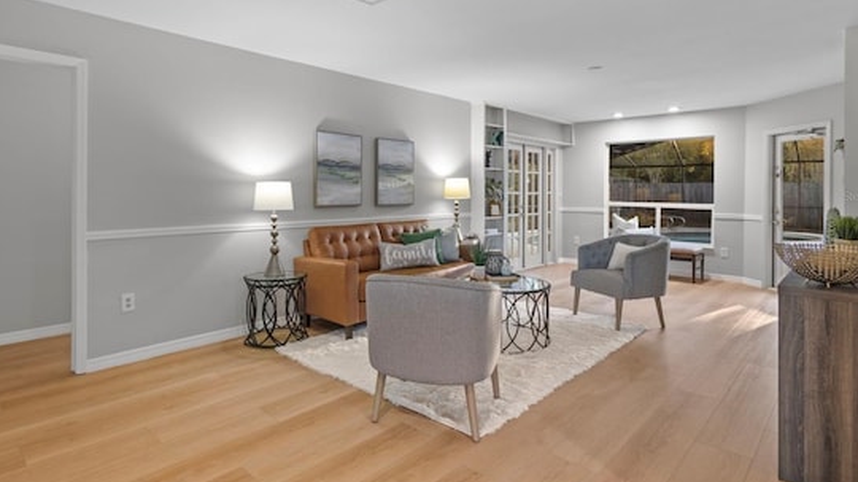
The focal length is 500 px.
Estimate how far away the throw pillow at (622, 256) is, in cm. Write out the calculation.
Edge pixels: (607, 268), (644, 247)
True span ≈ 39.6 cm
Span in pixels = √((644 - 607)² + (268 - 247)²) = 43 px
Depth = focal length × true span / span in pixels = 500 × 39.6 / 43 = 460.5 cm
